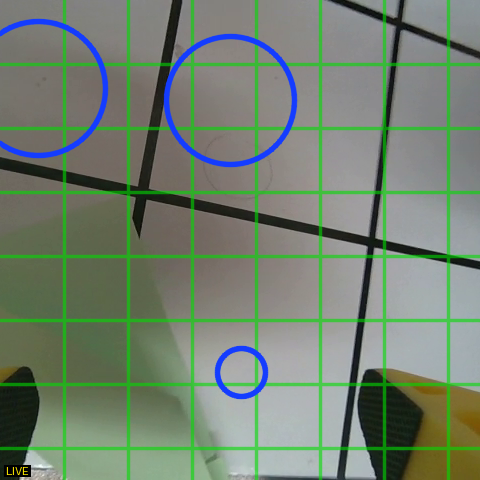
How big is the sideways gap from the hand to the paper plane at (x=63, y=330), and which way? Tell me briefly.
Just about 46 millimeters to the left.
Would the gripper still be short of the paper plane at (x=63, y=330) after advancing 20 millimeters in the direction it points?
Yes
